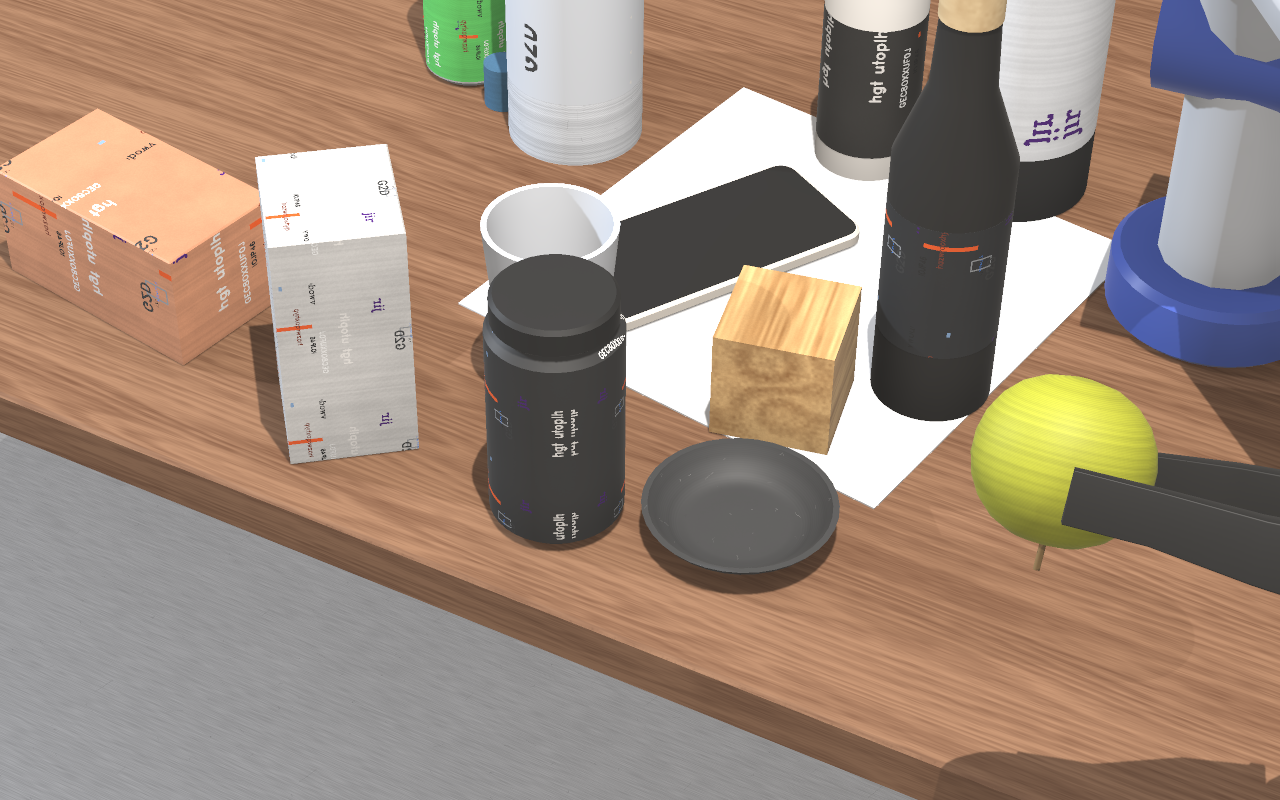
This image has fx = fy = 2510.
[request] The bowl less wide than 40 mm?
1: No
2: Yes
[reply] 1: No
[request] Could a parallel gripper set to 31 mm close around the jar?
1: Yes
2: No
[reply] 2: No
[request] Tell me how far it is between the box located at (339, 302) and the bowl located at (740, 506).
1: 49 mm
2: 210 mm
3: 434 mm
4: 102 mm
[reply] 2: 210 mm
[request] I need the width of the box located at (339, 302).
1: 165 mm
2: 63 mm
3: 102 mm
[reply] 2: 63 mm
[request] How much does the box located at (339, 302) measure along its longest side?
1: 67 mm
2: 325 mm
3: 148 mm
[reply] 3: 148 mm
